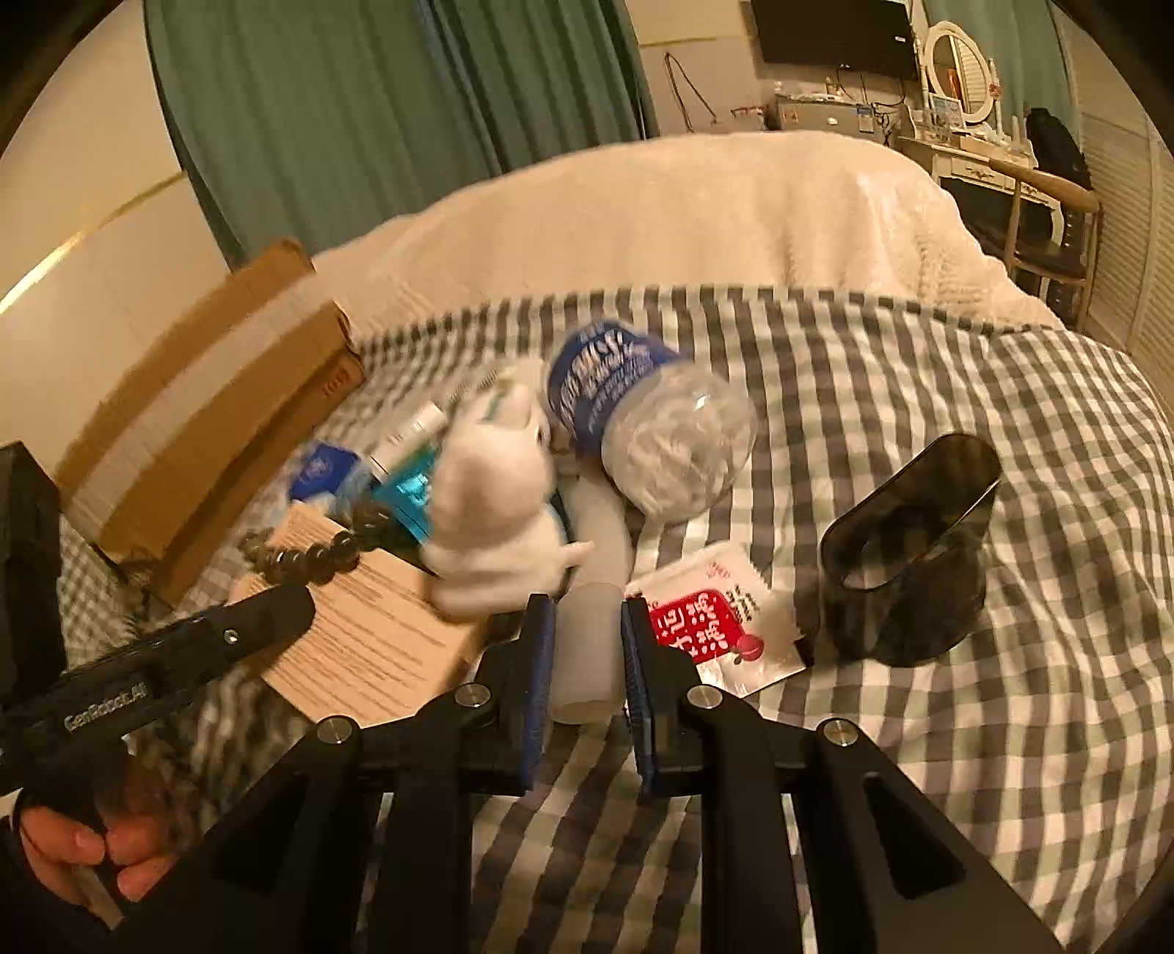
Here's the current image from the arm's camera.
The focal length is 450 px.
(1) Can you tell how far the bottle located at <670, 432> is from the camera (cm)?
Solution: Roughly 16.0 centimetres.
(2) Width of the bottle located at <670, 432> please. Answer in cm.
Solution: Looks like 5.3 centimetres.
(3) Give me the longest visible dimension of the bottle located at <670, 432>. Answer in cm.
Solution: That's around 9.4 centimetres.
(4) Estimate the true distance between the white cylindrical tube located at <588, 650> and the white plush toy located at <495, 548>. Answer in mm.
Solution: approx 47 millimetres
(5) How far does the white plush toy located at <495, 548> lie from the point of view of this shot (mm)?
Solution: Around 139 millimetres.
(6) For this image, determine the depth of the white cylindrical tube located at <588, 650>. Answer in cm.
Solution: 10.8 centimetres, roughly.
